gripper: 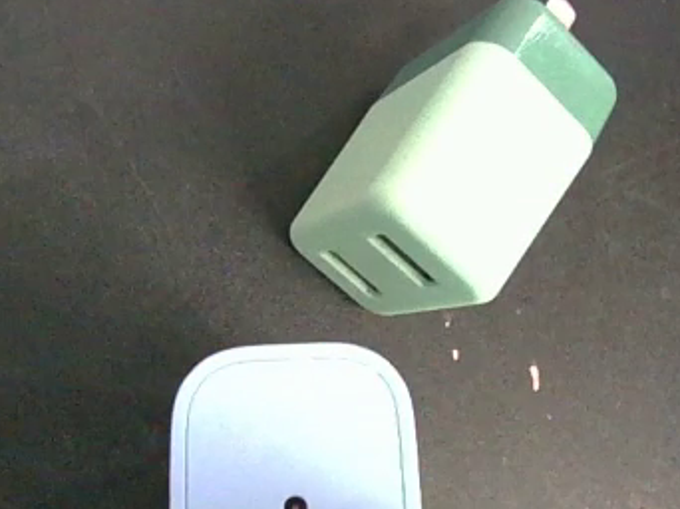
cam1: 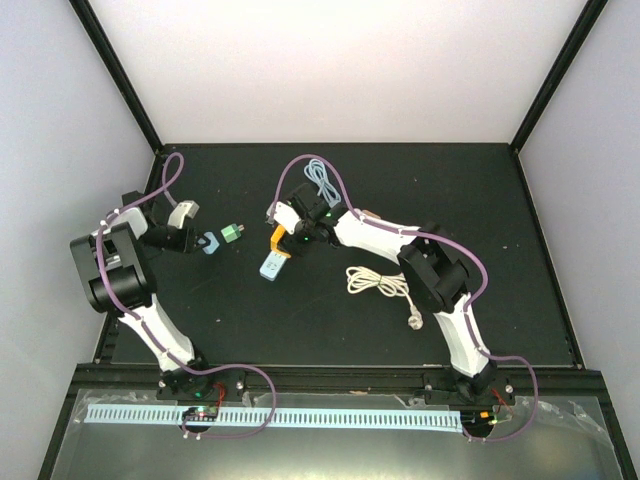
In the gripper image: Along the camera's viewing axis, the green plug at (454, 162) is 114 mm out.
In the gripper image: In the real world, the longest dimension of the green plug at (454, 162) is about 57 mm.
